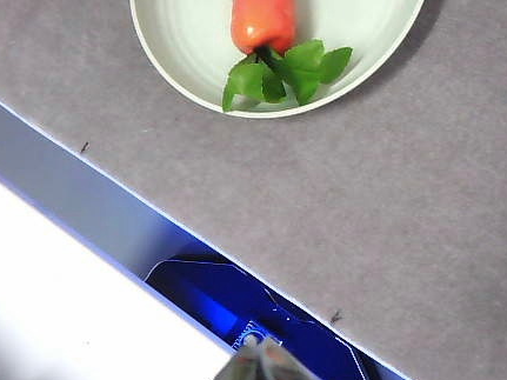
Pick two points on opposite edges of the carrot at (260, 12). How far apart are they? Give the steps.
Actual span ≈ 3.8 cm
Edge pixels: (233, 12), (294, 12)
Span in pixels = 294 - 233 = 61 px
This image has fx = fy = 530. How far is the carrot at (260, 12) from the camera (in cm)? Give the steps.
Distance from the camera = focal length × actual span / span in pixels = 530 × 3.8 / 61 = 33.0 cm
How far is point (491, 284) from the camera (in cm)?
32.5
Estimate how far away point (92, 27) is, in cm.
40.4
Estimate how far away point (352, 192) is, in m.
0.350
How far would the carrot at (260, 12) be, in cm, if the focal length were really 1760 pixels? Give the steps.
Distance from the camera = focal length × actual span / span in pixels = 1760 × 3.8 / 61 = 109.6 cm
